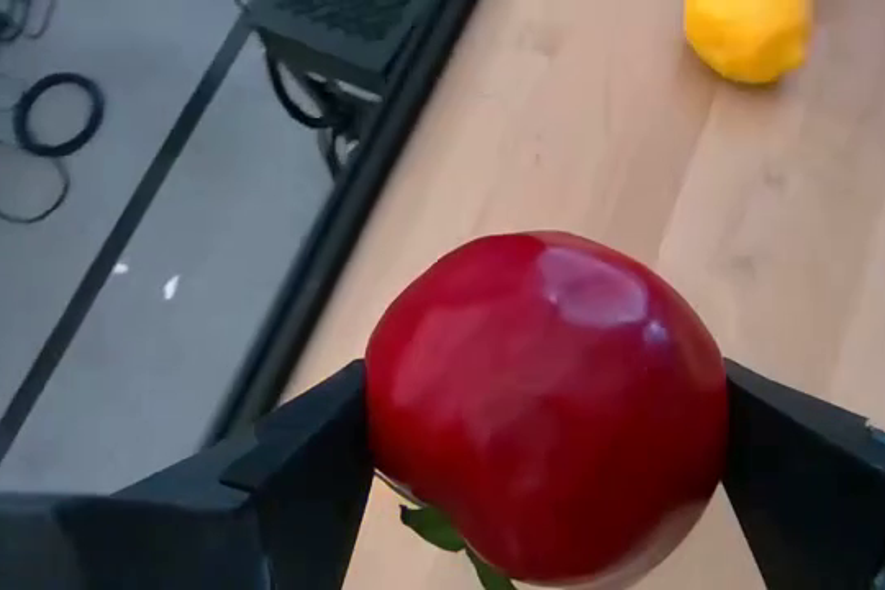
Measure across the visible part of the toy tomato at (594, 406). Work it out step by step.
Actual span ≈ 5.8 cm
Opposite edges: (369, 415), (725, 402)
Span in the image = √((725 - 369)² + (415 - 402)²) = 356 px
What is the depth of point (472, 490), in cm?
7.7
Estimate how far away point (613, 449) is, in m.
0.074
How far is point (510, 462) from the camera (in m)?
0.074
